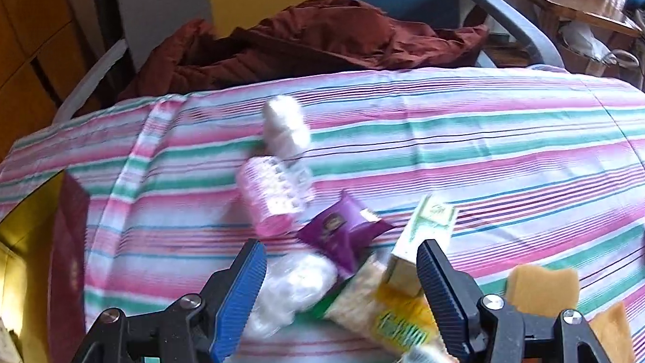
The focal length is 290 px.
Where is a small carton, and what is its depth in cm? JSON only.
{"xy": [420, 227], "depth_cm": 18.9}
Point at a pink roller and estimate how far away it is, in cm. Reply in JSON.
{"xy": [276, 198], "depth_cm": 22.7}
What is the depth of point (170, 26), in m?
0.768
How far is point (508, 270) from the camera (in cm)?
19.7
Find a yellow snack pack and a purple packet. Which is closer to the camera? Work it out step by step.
Yellow snack pack: at (385, 313), depth ≈ 17.3 cm
Purple packet: at (342, 228), depth ≈ 20.6 cm
Compare the depths: 17.3 < 20.6
Closer: yellow snack pack
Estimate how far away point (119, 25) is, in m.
0.786
